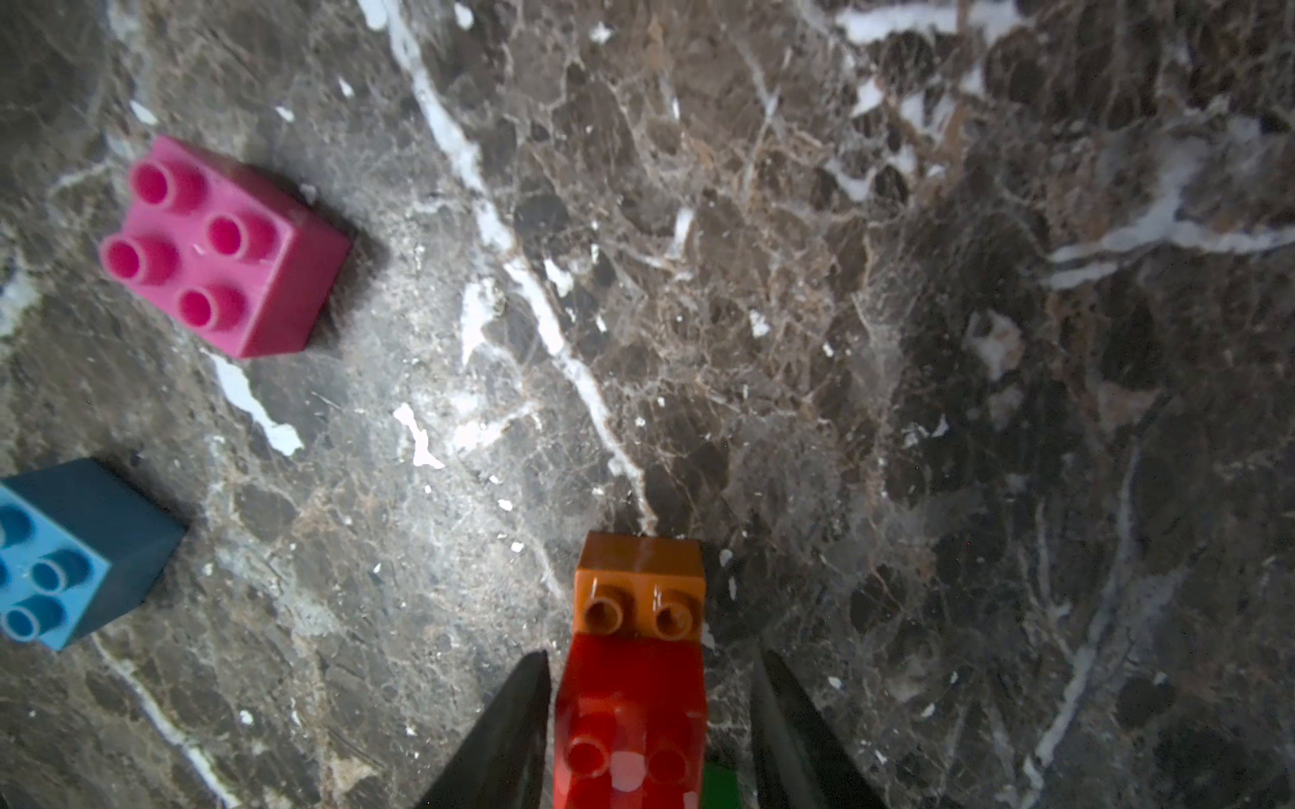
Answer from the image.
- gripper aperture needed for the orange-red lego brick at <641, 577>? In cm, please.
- It measures about 3.1 cm.
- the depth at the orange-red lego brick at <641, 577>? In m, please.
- Looks like 0.106 m.
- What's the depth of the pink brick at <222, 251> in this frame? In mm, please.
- Roughly 94 mm.
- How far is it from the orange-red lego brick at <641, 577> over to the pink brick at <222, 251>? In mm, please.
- I get 111 mm.
